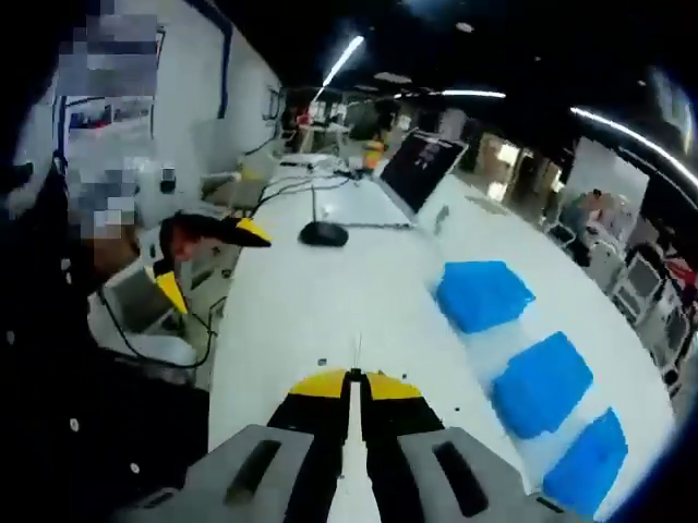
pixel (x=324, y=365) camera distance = 20.9 cm.
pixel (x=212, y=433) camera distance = 13.3 cm.
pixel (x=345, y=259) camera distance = 32.1 cm.
